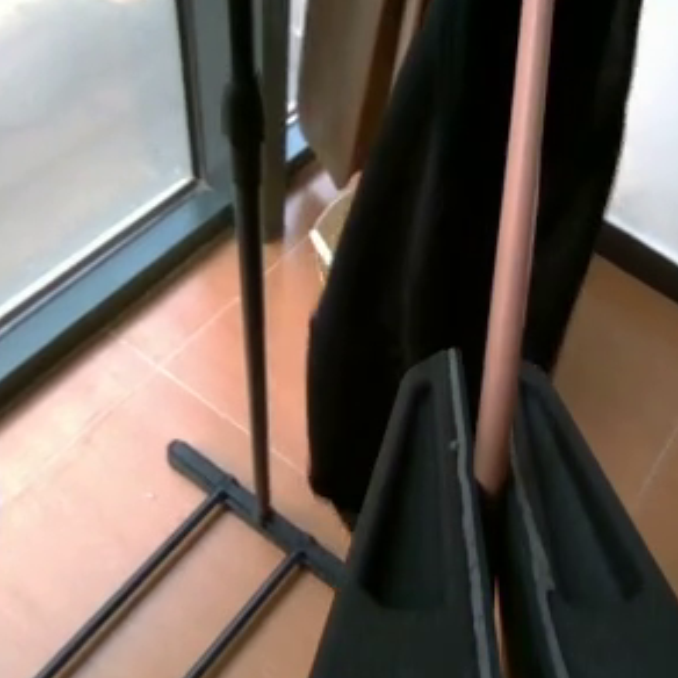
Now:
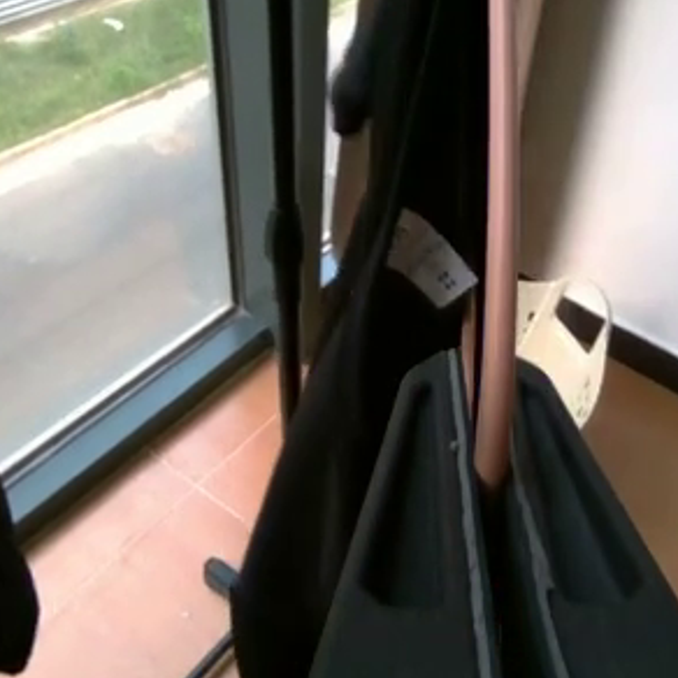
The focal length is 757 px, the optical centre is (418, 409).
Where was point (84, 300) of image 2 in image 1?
[34, 167]
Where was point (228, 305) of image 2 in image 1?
[189, 178]
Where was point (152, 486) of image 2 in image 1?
[113, 365]
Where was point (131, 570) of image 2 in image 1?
[93, 449]
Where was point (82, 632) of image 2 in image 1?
[46, 510]
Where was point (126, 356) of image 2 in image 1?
[82, 228]
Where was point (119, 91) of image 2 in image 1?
out of view
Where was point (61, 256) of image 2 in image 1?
[5, 118]
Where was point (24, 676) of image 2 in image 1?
out of view
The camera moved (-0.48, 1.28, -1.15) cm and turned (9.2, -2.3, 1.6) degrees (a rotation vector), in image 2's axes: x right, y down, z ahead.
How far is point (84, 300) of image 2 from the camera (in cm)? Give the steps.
Same point in image 1: (34, 167)
Lens distortion: small
Corrected for the turn = (34, 167) rotated by (-9.2, 2.3, -1.6) degrees = (80, 308)
Parallax in y = 308 - 300 = 8 px, too small to triangulate
Depth ≈ 128.1 cm
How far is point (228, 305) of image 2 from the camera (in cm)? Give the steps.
Same point in image 1: (189, 178)
Lens distortion: small
Corrected for the turn = (189, 178) rotated by (-9.2, 2.3, -1.6) degrees = (225, 313)
Parallax in y = 313 - 305 = 8 px, too small to triangulate
Depth ≈ 158.1 cm
